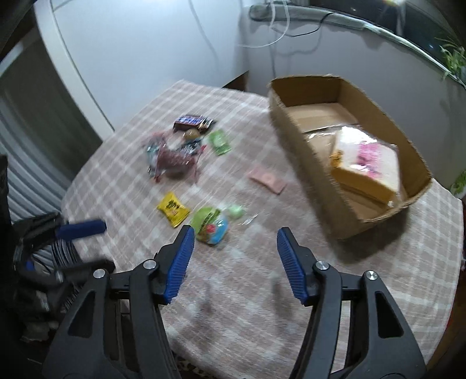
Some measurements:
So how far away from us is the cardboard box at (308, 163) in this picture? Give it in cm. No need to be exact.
about 20 cm
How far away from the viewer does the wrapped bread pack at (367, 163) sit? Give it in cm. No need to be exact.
about 17 cm
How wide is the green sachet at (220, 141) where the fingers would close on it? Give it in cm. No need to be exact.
about 3 cm
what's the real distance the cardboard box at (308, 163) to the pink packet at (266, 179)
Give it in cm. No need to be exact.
about 6 cm
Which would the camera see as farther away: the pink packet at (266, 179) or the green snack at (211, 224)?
the pink packet
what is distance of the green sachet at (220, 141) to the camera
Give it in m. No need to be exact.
about 0.27 m
